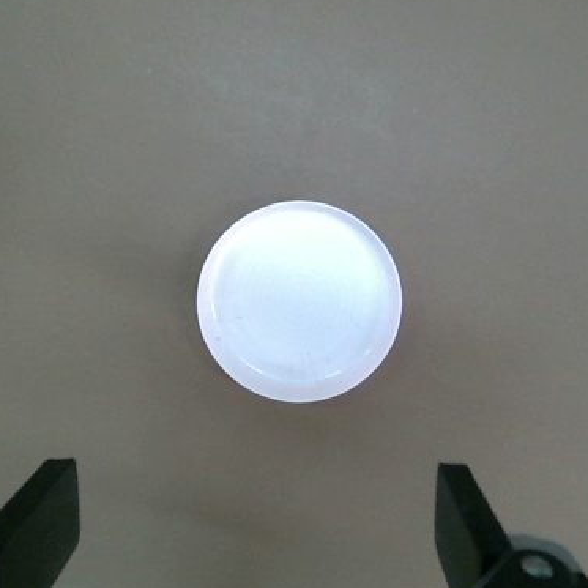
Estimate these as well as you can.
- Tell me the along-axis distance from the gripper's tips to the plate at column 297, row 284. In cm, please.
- 39.8 cm
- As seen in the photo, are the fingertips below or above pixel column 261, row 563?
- above
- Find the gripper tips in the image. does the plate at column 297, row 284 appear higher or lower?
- higher
